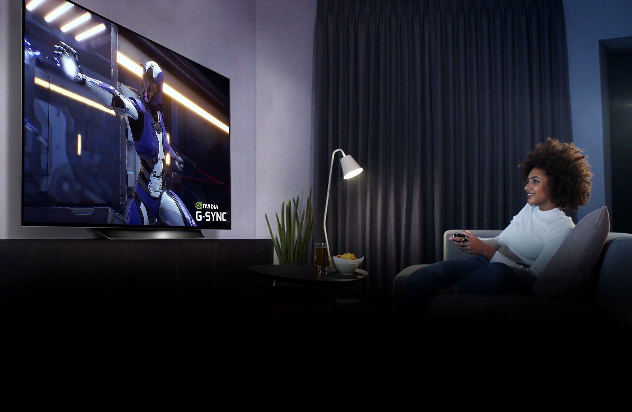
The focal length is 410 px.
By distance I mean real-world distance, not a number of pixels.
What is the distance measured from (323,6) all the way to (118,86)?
232 cm

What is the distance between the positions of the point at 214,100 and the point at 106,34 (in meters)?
0.91

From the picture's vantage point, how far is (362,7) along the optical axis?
370cm

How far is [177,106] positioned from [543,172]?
6.74ft

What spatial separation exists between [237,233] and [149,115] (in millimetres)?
1387

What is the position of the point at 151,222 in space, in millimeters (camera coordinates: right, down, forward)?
(-915, 93, 2266)

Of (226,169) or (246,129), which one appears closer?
(226,169)

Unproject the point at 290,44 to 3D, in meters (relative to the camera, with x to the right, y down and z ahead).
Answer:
(-0.24, -1.53, 3.85)

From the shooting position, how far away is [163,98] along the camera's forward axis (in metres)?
2.43

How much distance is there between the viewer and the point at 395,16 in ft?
11.9

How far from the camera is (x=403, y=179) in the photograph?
3508mm

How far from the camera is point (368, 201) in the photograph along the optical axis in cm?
355

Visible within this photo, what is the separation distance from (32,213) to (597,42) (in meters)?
4.08

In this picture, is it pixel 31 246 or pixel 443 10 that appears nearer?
pixel 31 246

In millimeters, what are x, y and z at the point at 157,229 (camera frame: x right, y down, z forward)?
(-895, 131, 2305)

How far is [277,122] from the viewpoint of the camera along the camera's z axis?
3.79 m

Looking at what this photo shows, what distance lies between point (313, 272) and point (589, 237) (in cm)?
122

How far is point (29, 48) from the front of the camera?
1.70m

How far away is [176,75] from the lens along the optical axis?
2.56 meters

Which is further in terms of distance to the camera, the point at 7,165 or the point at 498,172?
the point at 498,172

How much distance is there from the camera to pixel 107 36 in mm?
2064

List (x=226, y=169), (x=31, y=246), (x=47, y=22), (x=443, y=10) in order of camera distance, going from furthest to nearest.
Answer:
(x=443, y=10)
(x=226, y=169)
(x=47, y=22)
(x=31, y=246)

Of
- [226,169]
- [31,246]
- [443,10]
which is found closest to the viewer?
[31,246]
